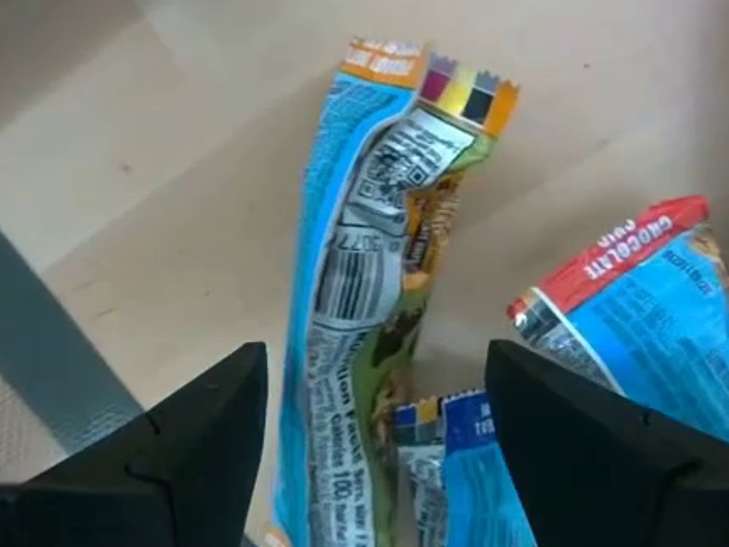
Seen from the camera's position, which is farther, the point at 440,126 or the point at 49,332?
the point at 49,332

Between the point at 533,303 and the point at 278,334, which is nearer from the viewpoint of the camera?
the point at 533,303

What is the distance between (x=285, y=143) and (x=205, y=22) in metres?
0.03

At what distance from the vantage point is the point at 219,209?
122 millimetres

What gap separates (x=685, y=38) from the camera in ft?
0.35

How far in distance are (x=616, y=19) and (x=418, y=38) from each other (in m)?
0.04

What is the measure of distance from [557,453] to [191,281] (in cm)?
8.5

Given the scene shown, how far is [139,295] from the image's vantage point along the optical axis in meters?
0.13

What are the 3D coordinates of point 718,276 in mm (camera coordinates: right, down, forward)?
(65, 1, 105)

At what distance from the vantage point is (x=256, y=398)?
0.09 metres

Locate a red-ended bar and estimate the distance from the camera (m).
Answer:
[645,305], 0.104 m

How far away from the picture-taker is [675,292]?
104 mm

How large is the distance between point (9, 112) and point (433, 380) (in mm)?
113

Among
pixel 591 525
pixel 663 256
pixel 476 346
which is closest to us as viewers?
pixel 591 525

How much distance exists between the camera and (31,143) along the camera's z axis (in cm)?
11.9

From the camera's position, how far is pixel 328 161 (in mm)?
97

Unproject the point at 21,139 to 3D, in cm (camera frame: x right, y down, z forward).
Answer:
(-7.6, -3.0, 11.9)

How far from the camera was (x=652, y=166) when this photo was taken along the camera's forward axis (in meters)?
0.12
